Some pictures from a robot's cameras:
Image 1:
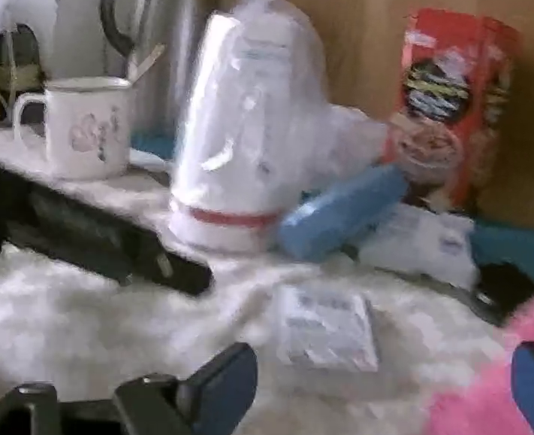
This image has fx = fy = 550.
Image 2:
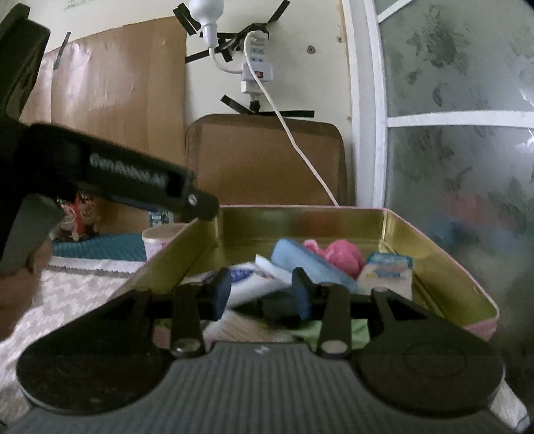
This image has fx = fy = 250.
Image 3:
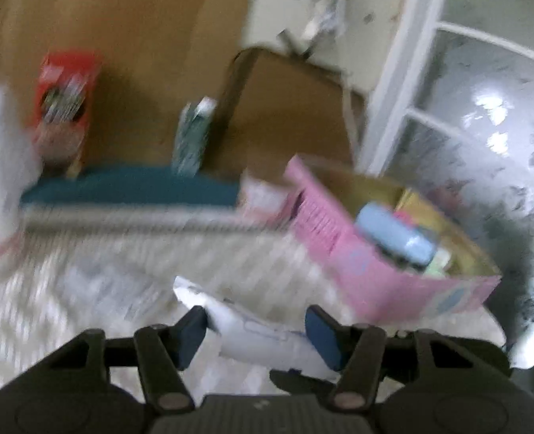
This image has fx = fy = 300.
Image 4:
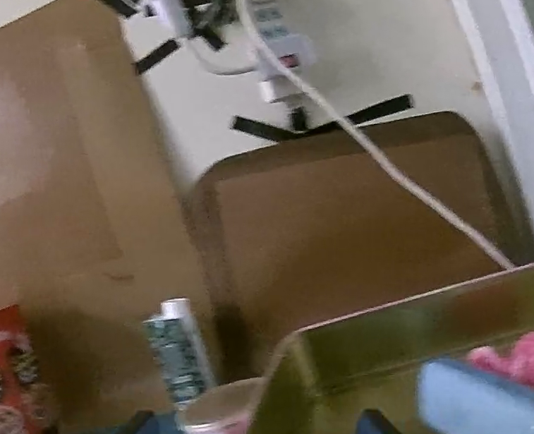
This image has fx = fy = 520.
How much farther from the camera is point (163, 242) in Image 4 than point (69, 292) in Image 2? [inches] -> 14.9 inches
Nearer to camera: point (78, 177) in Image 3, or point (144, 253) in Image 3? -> point (144, 253) in Image 3
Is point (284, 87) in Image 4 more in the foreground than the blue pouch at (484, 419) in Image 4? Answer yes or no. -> no
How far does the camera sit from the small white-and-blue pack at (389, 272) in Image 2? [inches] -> 9.3 inches
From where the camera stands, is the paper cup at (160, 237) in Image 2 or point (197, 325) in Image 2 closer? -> point (197, 325) in Image 2
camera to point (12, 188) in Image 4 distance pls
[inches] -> 24.2 inches
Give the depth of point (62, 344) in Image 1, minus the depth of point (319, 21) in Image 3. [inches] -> -9.5 inches
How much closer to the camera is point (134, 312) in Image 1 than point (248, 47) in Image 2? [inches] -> 6.8 inches
